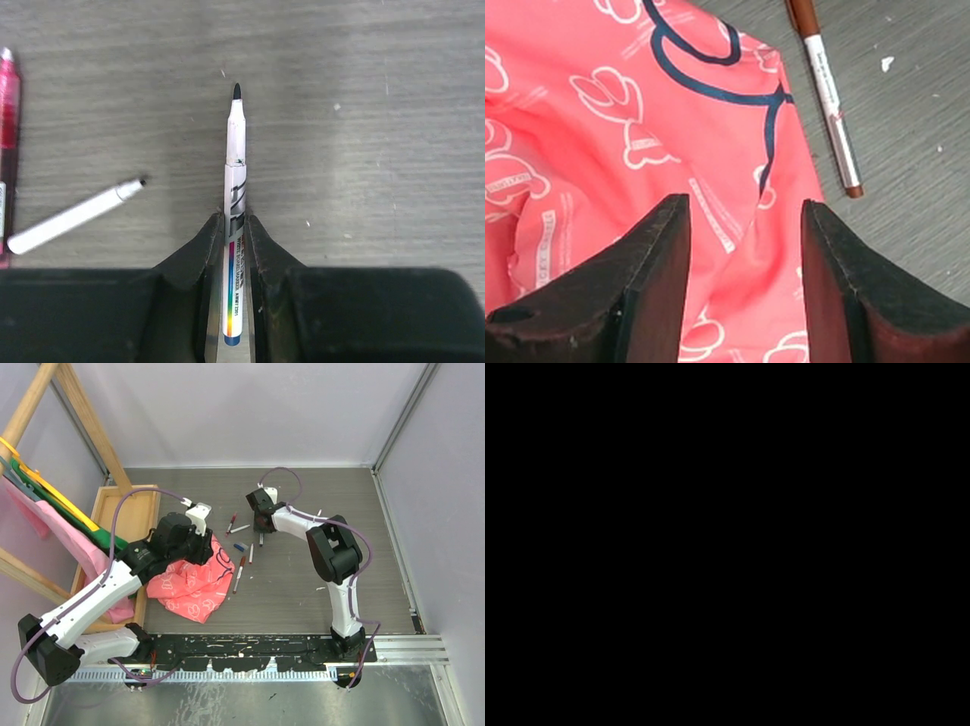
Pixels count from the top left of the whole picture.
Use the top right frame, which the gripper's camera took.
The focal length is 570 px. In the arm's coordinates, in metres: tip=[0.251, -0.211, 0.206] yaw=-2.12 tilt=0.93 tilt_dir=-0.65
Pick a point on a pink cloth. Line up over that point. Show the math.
Pink cloth: at (503, 82)
Where the gripper would land: (708, 187)
Offset right in the picture ≈ -0.097 m
Offset up in the picture ≈ 0.050 m
Picture right, in the arm's axes = (cos(yaw), sin(yaw)) = (cos(-2.12), sin(-2.12)) = (-0.522, -0.853)
Picture up, in the arm's axes = (-sin(yaw), cos(yaw)) = (0.853, -0.522)
Move = offset right * picture right + offset up * picture up = -0.097 * (-0.522, -0.853) + 0.050 * (0.853, -0.522) = (0.093, 0.057) m
Target = tip + move = (0.251, -0.211) + (0.093, 0.057) = (0.344, -0.154) m
Distance to move = sqrt(0.093^2 + 0.057^2) = 0.109 m
Lined up before moving (within 0.02 m)? 0.109 >= 0.02, so no
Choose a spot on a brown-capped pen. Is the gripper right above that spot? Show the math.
Brown-capped pen: at (823, 81)
Where the gripper would land: (708, 187)
Offset right in the picture ≈ 0.069 m
Offset up in the picture ≈ 0.062 m
Picture right, in the arm's axes = (cos(yaw), sin(yaw)) = (cos(-2.12), sin(-2.12)) = (-0.522, -0.853)
Picture up, in the arm's axes = (-sin(yaw), cos(yaw)) = (0.853, -0.522)
Move = offset right * picture right + offset up * picture up = 0.069 * (-0.522, -0.853) + 0.062 * (0.853, -0.522) = (0.017, -0.091) m
Target = tip + move = (0.251, -0.211) + (0.017, -0.091) = (0.268, -0.302) m
Distance to move = sqrt(0.017^2 + (-0.091)^2) = 0.093 m
Lined up (within 0.02 m)? 0.093 >= 0.02, so no
